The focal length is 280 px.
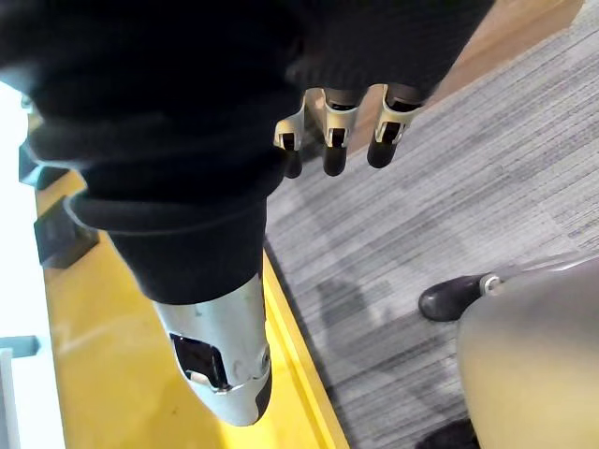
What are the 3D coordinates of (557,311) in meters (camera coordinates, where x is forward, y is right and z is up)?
(0.128, 0.122, -0.035)

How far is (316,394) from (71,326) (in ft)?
1.62

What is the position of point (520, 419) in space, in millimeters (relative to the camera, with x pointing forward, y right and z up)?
(118, 97, -79)

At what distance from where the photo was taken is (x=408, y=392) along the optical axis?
1.667 ft

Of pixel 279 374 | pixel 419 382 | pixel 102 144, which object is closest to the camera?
pixel 102 144

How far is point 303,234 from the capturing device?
65.3 centimetres

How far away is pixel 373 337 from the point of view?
549 mm

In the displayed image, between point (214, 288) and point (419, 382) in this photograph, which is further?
point (419, 382)

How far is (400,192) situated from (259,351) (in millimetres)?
552

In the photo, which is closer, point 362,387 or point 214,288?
point 214,288

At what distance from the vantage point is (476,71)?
564 millimetres

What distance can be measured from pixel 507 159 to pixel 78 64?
662 millimetres

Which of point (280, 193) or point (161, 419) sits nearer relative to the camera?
point (161, 419)

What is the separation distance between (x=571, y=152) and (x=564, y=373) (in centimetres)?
57.6

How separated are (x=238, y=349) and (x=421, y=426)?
0.55 metres

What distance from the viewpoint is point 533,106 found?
0.53 metres

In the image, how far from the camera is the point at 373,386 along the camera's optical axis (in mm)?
531

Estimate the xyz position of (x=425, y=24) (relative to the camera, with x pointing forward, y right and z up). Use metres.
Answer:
(0.061, 0.029, 0.045)

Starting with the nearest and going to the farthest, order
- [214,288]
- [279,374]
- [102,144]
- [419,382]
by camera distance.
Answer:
[102,144]
[214,288]
[279,374]
[419,382]

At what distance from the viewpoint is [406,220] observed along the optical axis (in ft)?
1.87

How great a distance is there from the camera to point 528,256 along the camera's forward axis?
1.585ft

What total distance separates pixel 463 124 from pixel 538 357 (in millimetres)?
575

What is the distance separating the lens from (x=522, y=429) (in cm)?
11.5
